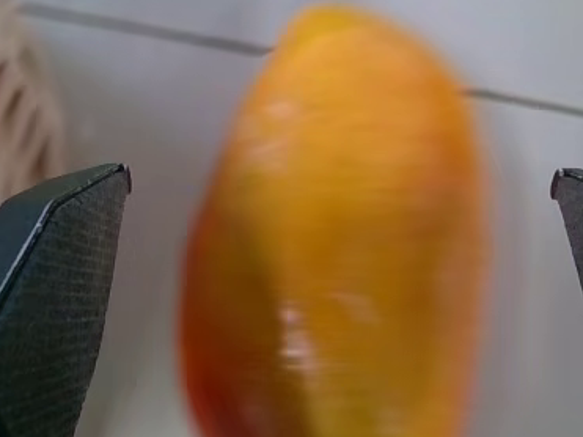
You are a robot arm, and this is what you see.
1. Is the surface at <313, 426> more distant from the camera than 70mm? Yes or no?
yes
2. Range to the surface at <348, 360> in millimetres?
approximately 105mm
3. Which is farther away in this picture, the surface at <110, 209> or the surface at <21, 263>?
the surface at <110, 209>
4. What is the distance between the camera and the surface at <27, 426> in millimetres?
approximately 66mm
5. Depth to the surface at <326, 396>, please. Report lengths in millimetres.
approximately 104mm
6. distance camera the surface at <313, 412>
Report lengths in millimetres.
approximately 104mm
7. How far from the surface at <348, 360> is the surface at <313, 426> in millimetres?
approximately 12mm
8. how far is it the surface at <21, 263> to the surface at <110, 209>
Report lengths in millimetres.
approximately 28mm
